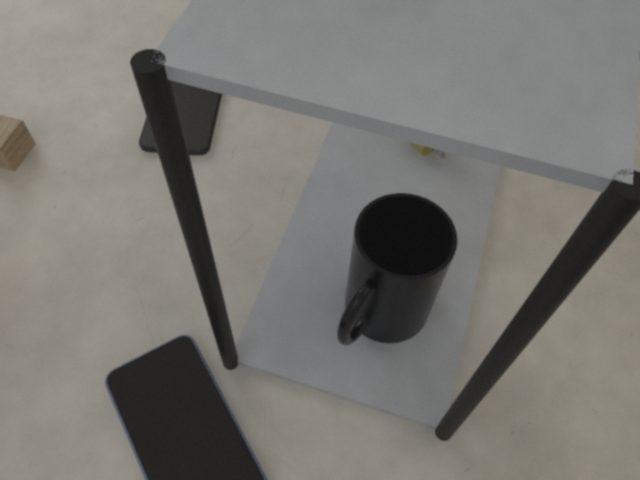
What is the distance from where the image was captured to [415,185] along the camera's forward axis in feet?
1.95

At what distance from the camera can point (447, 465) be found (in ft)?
1.50

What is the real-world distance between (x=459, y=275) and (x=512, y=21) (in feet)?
1.05

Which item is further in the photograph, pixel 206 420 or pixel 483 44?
pixel 206 420

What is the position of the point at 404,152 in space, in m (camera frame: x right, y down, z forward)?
(0.088, -0.091, 0.616)

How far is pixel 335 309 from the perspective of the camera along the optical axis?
0.52 metres

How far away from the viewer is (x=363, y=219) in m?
0.44

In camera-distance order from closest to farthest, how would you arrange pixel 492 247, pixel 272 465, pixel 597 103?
pixel 597 103 < pixel 272 465 < pixel 492 247

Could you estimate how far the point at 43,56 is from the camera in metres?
0.69

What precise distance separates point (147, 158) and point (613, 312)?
0.47 meters

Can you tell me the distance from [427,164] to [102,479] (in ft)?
1.34

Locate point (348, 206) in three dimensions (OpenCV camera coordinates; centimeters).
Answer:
(2.8, -3.3, 57.7)

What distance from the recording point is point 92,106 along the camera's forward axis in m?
0.65

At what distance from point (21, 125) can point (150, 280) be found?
0.703 ft

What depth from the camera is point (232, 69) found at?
0.744 feet

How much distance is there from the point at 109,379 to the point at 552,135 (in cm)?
39.6

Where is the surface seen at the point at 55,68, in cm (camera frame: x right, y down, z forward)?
(-30.3, -19.6, 68.0)

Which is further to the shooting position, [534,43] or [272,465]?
[272,465]

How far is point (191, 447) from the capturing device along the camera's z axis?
451mm

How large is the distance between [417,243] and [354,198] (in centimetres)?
11.3

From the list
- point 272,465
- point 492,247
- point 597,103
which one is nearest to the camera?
point 597,103

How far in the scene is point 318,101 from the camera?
0.22m

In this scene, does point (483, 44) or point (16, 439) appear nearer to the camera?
point (483, 44)
